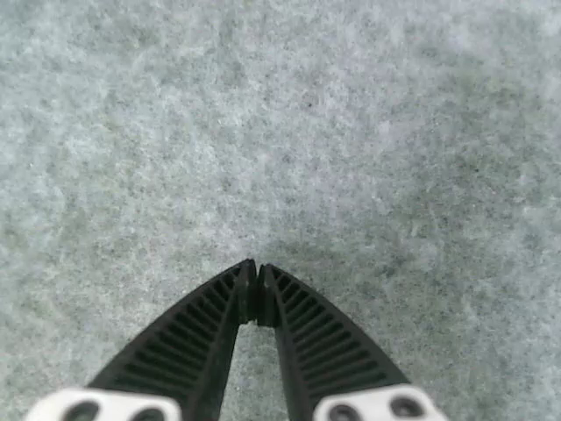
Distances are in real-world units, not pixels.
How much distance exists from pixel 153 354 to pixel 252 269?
0.153 feet

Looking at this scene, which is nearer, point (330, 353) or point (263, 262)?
point (330, 353)

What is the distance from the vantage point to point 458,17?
0.152 meters

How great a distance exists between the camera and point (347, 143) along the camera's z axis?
0.473 feet

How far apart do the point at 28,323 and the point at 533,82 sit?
19.9 cm

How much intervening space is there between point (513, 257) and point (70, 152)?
0.161 m

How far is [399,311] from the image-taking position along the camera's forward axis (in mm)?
140

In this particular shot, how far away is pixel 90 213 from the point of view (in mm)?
136

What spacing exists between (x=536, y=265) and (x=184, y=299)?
12.6 centimetres

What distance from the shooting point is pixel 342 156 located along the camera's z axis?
144 mm

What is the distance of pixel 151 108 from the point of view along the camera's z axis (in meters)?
0.141

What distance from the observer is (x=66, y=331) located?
0.430ft

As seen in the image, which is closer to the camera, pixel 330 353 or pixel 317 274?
pixel 330 353

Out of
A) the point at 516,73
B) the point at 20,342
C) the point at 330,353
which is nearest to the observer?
the point at 330,353

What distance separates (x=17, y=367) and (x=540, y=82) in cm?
21.1

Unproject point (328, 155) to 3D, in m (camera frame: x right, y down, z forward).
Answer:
(0.019, -0.018, 0.143)

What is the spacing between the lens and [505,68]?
0.151 meters

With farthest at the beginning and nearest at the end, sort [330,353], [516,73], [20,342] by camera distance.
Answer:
[516,73] → [20,342] → [330,353]

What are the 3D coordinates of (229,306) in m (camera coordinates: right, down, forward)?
(-0.012, 0.026, 0.103)

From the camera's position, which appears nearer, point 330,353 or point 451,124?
point 330,353

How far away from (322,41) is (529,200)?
9.6cm

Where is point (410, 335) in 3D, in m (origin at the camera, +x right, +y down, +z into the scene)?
(0.047, 0.045, 0.139)

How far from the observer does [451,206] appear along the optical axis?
0.476 feet
